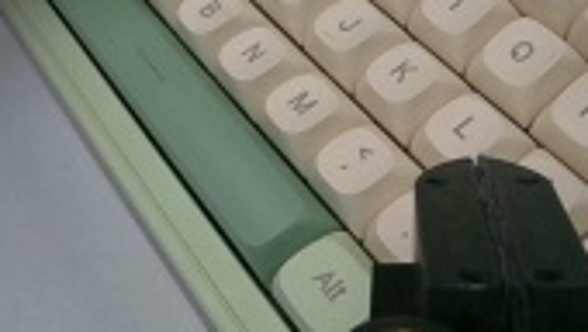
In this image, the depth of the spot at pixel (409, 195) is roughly 13.4 cm.
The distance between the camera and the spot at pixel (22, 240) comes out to 19.5 cm.
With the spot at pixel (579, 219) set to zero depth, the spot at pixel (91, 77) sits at 6.1 cm.
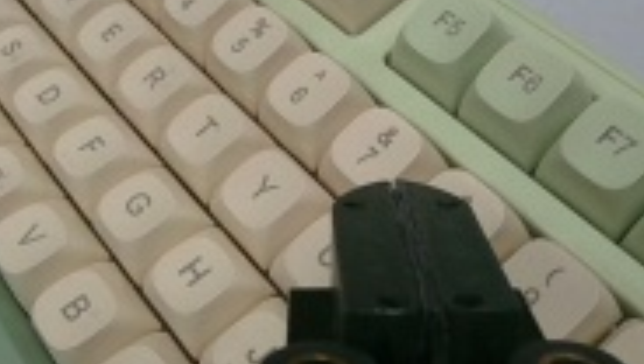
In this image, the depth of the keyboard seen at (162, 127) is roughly 15.2 cm.
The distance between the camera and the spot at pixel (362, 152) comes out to 13.5 cm.
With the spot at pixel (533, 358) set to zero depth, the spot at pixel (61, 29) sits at 10.3 cm.
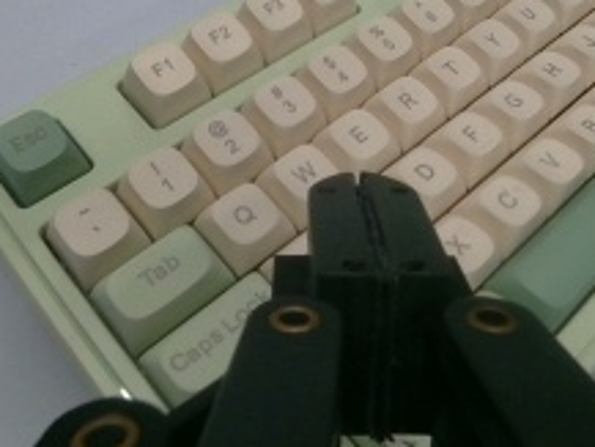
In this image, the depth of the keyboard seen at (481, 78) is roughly 16.9 cm.
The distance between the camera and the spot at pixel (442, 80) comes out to 16.5 cm.
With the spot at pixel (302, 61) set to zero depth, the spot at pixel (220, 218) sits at -3.2 cm.
